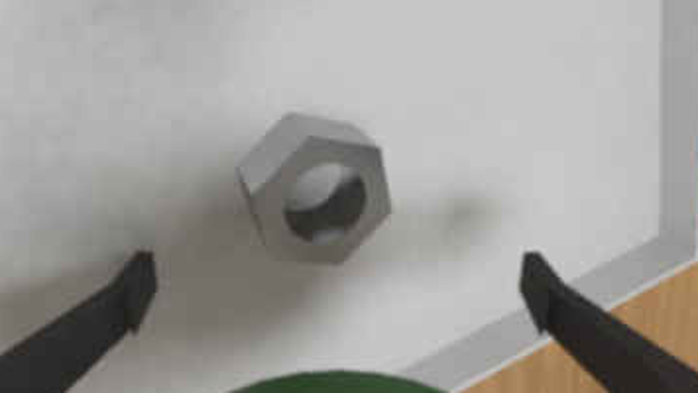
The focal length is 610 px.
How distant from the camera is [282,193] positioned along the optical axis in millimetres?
165

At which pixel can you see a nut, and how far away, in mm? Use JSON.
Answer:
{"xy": [333, 215], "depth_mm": 188}

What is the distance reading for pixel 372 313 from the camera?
226 millimetres

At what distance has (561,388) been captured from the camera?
298mm

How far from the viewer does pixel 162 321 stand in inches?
7.59

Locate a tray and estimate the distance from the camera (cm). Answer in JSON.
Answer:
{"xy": [148, 54], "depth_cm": 15.5}

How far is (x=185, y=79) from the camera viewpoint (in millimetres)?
162

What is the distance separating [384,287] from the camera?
22.2 cm

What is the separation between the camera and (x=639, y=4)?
0.690 ft

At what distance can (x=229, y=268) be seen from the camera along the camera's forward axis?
19.4 cm

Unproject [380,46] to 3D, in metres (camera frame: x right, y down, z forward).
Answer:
(0.009, -0.045, 0.179)
